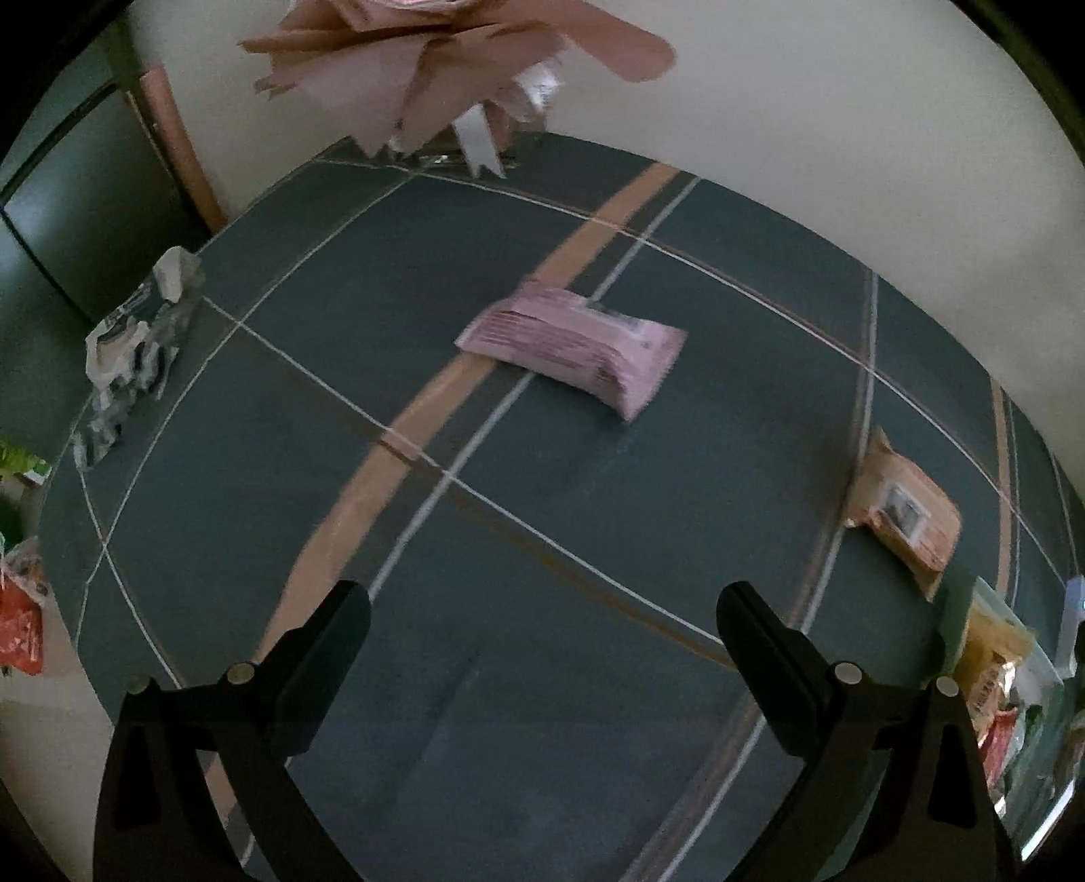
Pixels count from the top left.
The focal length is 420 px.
How wide does the hand have to open to take the pink snack packet at 551,332?
A. 0.02 meters B. 0.03 meters C. 0.05 meters

C. 0.05 meters

How far off is the pink snack packet at 551,332 from whoever took this picture?
A. 0.03 meters B. 0.20 meters C. 0.06 meters D. 0.11 meters

B. 0.20 meters

